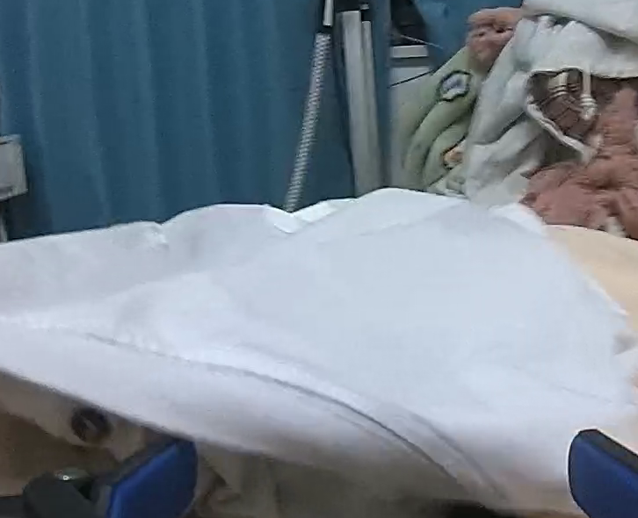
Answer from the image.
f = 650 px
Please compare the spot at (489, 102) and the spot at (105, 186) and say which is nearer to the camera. the spot at (489, 102)
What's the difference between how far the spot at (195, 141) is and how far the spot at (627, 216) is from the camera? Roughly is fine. 0.7 m
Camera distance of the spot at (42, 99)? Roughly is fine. 1.7 m
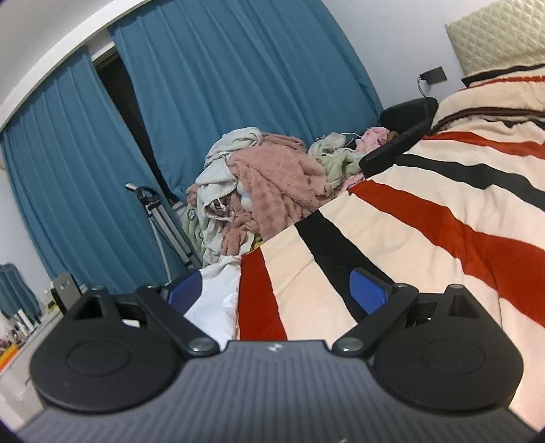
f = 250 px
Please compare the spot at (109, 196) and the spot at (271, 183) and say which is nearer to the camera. the spot at (271, 183)
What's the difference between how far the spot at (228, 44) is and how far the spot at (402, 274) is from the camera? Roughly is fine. 1.2 m
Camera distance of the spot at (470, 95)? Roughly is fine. 0.6 m
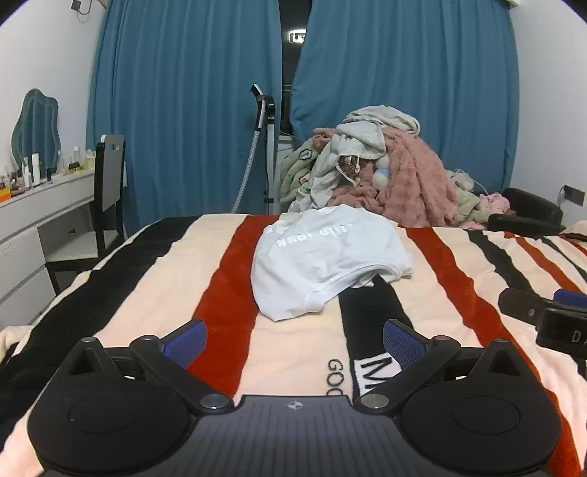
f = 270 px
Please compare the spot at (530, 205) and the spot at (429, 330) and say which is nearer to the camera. the spot at (429, 330)
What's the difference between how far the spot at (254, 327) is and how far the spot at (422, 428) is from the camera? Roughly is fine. 0.3 m
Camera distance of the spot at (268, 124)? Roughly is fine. 1.3 m
